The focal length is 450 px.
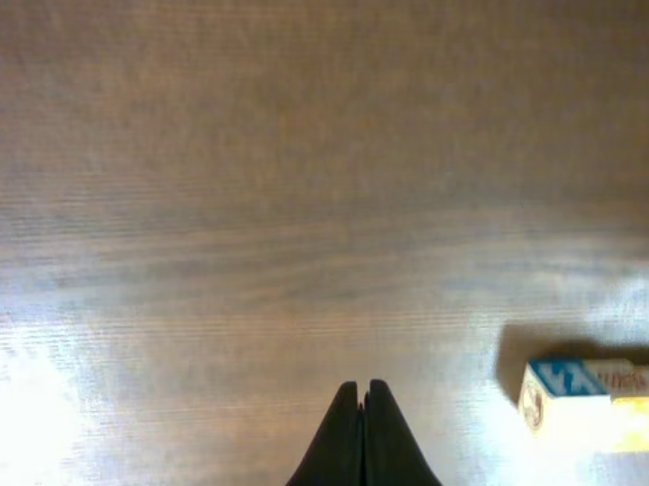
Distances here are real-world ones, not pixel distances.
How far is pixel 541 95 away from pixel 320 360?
15.4cm

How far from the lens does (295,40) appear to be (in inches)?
6.70

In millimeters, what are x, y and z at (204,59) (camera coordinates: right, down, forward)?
(-44, -68, 172)

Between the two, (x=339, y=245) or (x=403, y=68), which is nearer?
(x=403, y=68)

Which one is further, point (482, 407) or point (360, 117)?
point (482, 407)

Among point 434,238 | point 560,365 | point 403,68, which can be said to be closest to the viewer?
point 403,68

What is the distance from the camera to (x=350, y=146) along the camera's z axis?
0.184 meters

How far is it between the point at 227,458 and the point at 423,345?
0.383ft

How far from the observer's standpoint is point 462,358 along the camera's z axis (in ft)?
0.722

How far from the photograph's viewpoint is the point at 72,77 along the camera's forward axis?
0.173 metres

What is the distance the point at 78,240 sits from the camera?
0.194m

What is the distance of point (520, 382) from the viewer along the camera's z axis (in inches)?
8.91

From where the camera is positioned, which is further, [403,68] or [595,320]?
[595,320]

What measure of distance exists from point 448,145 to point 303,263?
8.0cm

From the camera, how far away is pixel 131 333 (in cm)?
20.9

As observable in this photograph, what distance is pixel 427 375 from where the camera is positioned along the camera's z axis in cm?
22.3

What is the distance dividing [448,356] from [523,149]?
0.344ft

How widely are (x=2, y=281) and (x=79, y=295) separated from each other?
0.030 metres

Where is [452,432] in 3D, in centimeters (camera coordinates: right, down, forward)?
(6.9, 10.2, 23.6)

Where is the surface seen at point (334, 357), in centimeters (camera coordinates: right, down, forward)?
(0.5, 5.5, 21.7)

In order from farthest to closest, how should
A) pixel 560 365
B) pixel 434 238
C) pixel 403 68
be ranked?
pixel 560 365 → pixel 434 238 → pixel 403 68

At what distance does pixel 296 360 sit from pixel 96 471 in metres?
0.118

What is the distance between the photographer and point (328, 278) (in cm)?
20.3
